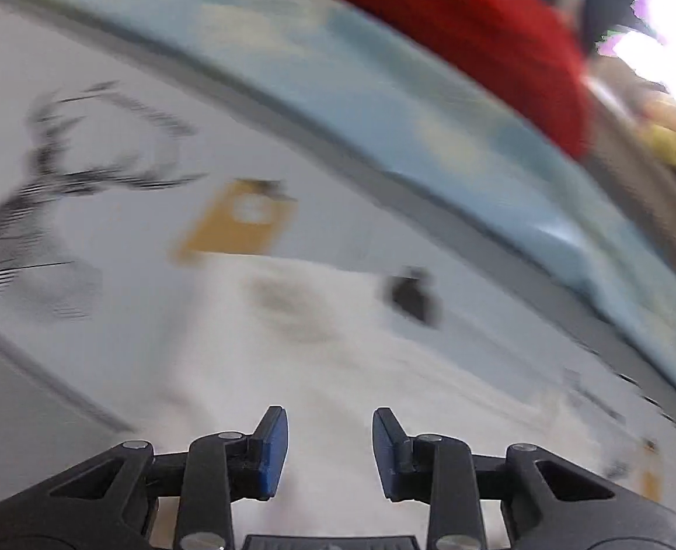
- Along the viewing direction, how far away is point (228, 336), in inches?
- 11.3 in
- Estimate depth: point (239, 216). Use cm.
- 34.9 cm
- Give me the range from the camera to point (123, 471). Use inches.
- 3.0 in
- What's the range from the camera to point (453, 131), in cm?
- 55.3 cm
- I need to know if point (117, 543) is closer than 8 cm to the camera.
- Yes
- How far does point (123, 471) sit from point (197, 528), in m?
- 0.027 m
